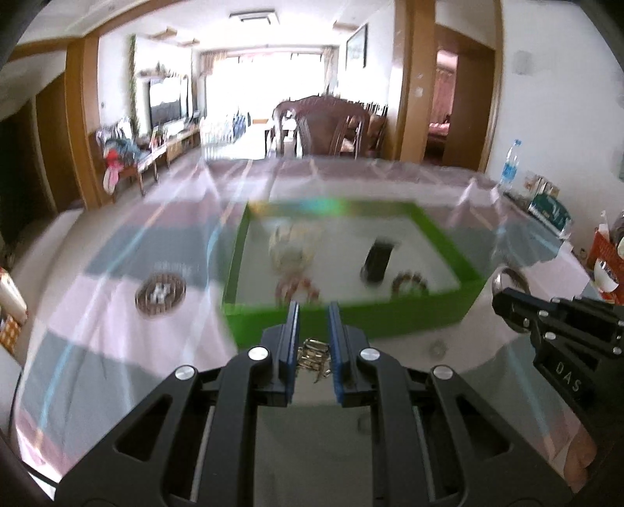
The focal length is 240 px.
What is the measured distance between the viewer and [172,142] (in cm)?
318.3

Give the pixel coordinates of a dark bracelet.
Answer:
(410, 281)

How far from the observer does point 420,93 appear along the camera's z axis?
180.7 centimetres

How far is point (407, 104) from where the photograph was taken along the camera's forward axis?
1.903 m

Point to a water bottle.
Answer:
(511,164)

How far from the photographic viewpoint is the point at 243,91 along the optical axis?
14.780 feet

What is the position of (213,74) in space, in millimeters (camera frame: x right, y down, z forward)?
(-2301, -4001, 4137)

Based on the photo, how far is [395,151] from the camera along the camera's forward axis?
223.0cm

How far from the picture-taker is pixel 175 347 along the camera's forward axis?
0.222 meters

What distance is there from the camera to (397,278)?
0.325 meters

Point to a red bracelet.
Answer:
(295,285)

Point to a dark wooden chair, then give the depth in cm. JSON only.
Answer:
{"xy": [324, 125], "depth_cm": 101.2}

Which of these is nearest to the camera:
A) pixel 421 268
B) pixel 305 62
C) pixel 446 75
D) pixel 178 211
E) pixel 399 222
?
pixel 421 268

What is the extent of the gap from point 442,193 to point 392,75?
7.192 feet

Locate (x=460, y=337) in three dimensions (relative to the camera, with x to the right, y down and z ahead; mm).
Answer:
(185, 114, 243)

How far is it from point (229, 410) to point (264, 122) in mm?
5885

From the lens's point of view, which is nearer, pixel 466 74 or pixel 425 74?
pixel 425 74

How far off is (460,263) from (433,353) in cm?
11.9

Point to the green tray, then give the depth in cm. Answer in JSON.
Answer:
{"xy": [351, 314], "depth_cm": 20.6}

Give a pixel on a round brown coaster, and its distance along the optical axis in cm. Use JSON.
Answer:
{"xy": [160, 293], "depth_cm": 28.4}

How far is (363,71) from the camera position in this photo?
2.985 meters

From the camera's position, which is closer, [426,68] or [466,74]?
[426,68]

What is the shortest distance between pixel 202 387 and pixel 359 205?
35.0cm
